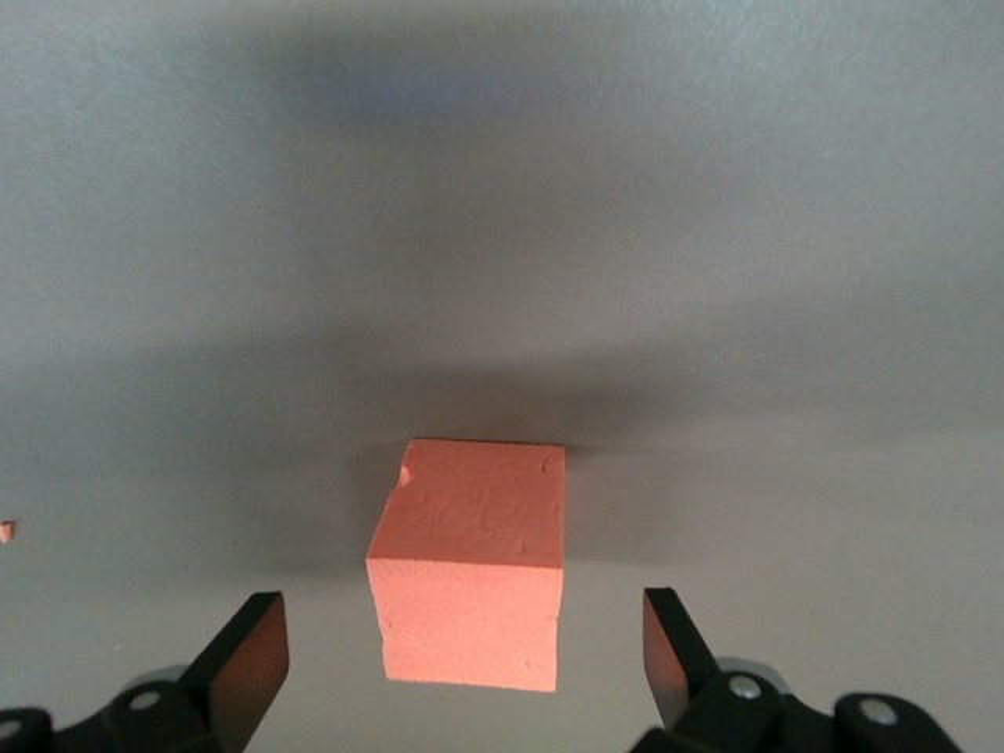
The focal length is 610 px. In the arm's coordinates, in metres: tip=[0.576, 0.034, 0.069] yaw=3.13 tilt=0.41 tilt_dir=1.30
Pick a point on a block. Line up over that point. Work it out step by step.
Block: pixel (468, 562)
Going straight down, the gripper lands at: (498, 430)
Offset right in the image ≈ -0.004 m
Offset up in the image ≈ -0.010 m
Image right, in the arm's axes = (cos(yaw), sin(yaw)) = (cos(3.13), sin(3.13)) = (-1.000, 0.012)
Image up, in the arm's axes = (-sin(yaw), cos(yaw)) = (-0.012, -1.000)
Move = offset right × image right + offset up × image up = -0.004 × (-1.000, 0.012) + (-0.010) × (-0.012, -1.000) = (0.004, 0.010) m
New position = tip + move = (0.576, 0.034) + (0.004, 0.010) = (0.580, 0.044) m
Distance to move = √(0.004² + 0.010²) = 0.011 m
Lined up before moving (within 0.02 m)? 0.011 < 0.02, so yes
